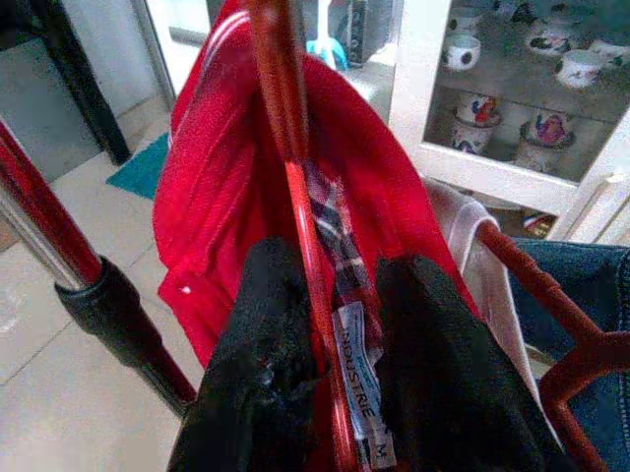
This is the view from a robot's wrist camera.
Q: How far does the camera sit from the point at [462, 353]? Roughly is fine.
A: 6 centimetres
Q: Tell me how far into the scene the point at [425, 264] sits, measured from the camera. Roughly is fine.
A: 8 centimetres
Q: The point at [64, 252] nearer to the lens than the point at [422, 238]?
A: nope
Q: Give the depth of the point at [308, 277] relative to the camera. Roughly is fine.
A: 8 centimetres
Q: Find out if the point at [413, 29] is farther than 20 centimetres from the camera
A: yep
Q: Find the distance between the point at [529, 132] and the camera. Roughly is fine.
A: 68 centimetres
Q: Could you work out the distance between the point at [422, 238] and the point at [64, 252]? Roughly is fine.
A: 15 centimetres
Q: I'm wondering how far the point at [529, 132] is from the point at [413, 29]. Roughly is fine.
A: 30 centimetres
